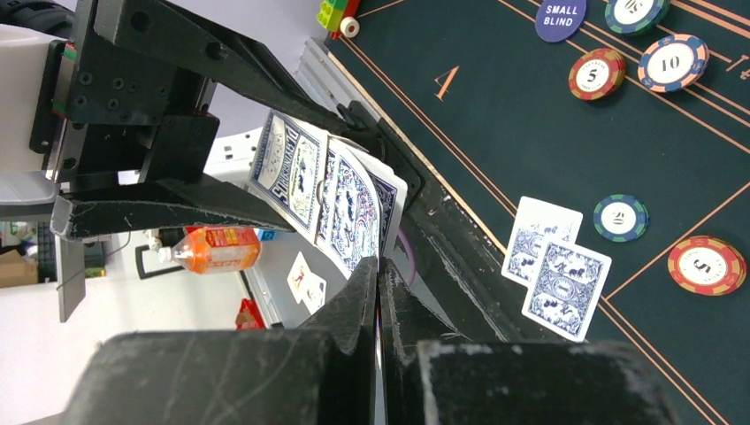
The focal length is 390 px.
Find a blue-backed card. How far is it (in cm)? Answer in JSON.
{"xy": [571, 269], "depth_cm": 35.8}
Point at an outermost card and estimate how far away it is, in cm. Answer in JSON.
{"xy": [545, 220], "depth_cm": 37.6}
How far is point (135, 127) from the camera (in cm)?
20.3
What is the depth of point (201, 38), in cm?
17.2
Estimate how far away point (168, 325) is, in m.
2.501
